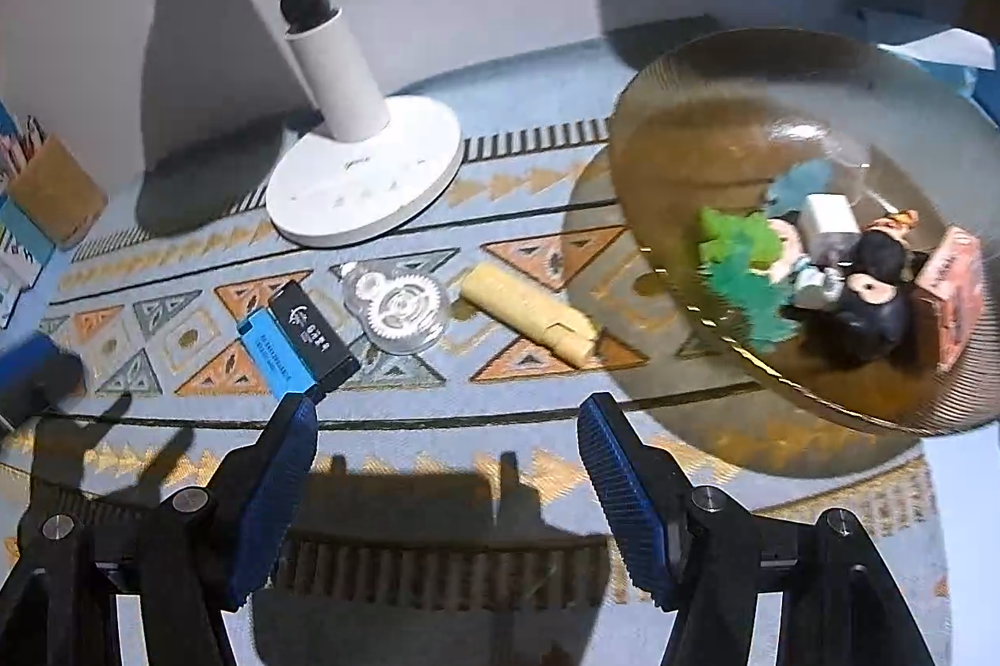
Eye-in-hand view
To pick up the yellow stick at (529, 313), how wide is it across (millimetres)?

Approx. 25 mm

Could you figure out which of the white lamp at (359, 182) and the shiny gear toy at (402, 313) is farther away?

The white lamp

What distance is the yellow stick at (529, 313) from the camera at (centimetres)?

Approx. 23.8 cm

